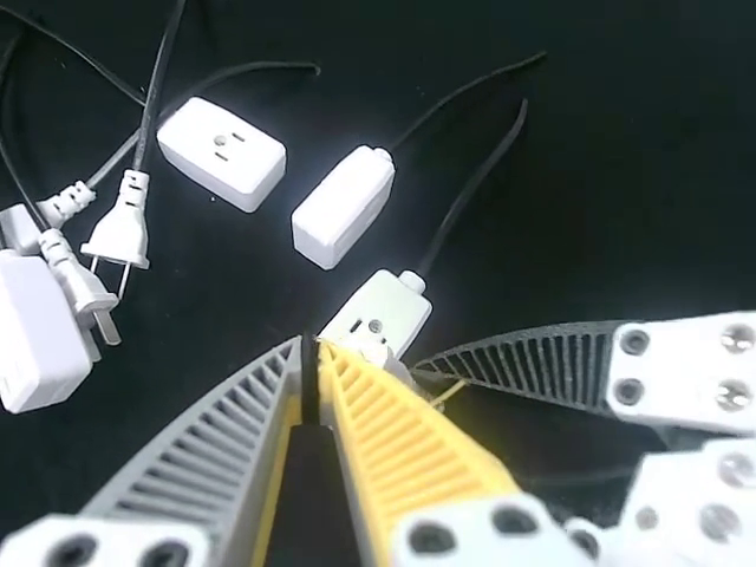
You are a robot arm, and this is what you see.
What is the length of the white adapter @ <219, 150> at its widest or tallest, whichever is longer? Reply in plain English.
Answer:
I make the white adapter @ <219, 150> about 5.1 centimeters.
Is the white adapter @ <219, 150> more than 1.7 centimeters in width? True or false?
Answer:
True
